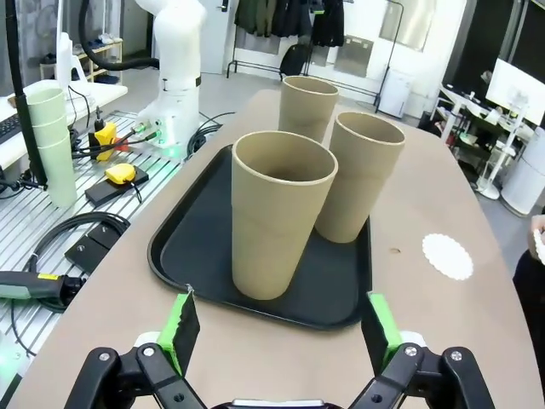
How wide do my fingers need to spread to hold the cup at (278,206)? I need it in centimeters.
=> Approximately 7.1 cm
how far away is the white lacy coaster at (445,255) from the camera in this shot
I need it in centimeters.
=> Approximately 42.8 cm
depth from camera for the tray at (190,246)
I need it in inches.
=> Approximately 14.4 in
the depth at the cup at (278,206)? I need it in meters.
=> Approximately 0.228 m
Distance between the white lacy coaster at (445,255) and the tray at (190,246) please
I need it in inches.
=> Approximately 14.8 in
